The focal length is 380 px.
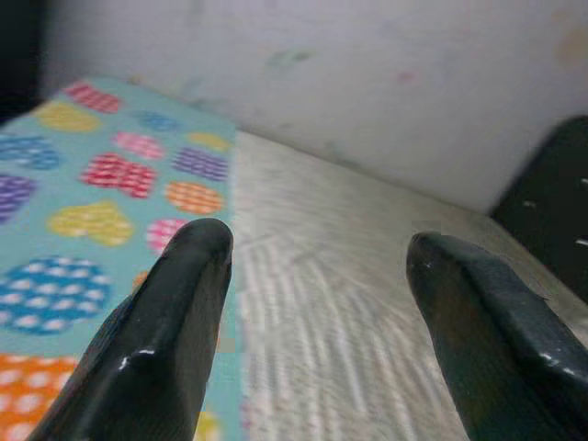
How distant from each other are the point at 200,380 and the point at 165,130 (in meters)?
1.043

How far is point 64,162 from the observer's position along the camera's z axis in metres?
0.726

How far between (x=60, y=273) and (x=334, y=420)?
0.426 metres

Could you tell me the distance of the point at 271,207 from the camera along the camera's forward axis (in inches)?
36.48

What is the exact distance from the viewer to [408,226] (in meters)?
1.218

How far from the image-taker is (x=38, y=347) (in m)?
0.422

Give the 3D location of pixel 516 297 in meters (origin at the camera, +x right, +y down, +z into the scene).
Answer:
(0.039, 0.014, 0.067)

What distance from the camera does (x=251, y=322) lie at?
22.96 inches

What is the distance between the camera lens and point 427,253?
94mm

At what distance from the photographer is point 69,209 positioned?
24.75 inches

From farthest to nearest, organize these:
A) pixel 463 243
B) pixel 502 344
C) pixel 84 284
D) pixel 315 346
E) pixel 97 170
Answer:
pixel 97 170 > pixel 315 346 > pixel 84 284 > pixel 463 243 > pixel 502 344

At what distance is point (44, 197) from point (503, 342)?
734mm

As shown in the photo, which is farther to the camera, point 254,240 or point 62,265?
point 254,240

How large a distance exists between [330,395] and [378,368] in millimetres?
122

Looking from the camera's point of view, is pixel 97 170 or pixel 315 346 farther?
pixel 97 170

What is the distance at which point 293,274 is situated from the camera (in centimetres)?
73.6

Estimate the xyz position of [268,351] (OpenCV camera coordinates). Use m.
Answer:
(-0.045, 0.195, 0.553)

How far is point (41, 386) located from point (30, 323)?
0.087 meters

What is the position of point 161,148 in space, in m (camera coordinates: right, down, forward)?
(-0.345, -0.178, 0.932)

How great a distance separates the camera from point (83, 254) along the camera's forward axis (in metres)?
0.560

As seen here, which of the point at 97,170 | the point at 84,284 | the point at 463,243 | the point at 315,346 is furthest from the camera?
the point at 97,170

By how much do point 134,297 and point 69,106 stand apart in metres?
1.022
